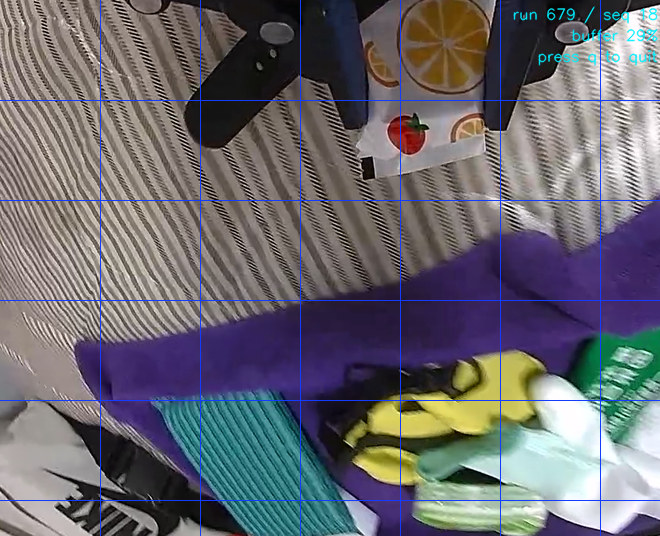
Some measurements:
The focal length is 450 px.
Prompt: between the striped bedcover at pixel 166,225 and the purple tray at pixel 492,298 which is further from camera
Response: The striped bedcover.

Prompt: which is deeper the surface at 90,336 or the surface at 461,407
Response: The surface at 90,336.

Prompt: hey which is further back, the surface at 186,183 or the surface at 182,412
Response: The surface at 182,412.

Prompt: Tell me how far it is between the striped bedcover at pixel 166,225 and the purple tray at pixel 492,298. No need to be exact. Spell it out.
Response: Fifteen centimetres.

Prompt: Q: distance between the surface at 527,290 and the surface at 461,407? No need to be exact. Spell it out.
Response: Five centimetres.

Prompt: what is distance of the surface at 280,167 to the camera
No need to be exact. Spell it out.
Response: Sixteen centimetres.

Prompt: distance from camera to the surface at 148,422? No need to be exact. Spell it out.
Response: Twenty-five centimetres.

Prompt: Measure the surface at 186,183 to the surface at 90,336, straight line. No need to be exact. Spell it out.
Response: Seventeen centimetres.

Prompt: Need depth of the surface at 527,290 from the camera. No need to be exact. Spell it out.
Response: Thirteen centimetres.

